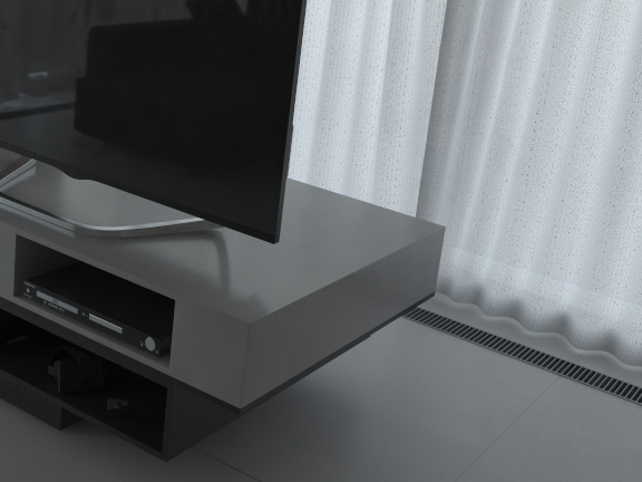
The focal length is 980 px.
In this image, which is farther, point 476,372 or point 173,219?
point 476,372

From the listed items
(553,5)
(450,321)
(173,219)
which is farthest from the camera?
(450,321)

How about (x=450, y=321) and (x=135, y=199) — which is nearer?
(x=135, y=199)

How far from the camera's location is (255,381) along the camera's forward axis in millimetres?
2033

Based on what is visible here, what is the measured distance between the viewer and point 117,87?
2284mm

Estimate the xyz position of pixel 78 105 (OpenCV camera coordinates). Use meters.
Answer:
(-0.59, -0.33, 2.37)

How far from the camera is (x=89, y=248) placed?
2211 mm

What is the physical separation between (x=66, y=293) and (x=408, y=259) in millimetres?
841

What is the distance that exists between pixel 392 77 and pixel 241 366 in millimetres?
1662

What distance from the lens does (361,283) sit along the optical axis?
7.60 feet

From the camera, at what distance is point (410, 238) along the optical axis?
253cm

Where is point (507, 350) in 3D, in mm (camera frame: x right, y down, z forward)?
(598, 349, 3199)

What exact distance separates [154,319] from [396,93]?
1.53 m

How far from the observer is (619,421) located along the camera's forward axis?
2.82 m

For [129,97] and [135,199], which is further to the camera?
[135,199]

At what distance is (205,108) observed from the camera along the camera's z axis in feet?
7.07

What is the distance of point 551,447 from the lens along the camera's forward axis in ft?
8.67

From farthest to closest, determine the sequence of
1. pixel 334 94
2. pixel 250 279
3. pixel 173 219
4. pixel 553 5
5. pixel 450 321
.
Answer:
1. pixel 334 94
2. pixel 450 321
3. pixel 553 5
4. pixel 173 219
5. pixel 250 279

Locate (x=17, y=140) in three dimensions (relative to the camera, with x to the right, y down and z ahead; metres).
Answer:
(-0.78, -0.26, 2.52)

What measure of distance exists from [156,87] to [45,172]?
2.02 ft

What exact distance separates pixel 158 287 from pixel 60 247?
292 mm

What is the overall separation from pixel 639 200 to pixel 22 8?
189 cm

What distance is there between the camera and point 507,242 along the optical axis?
326cm
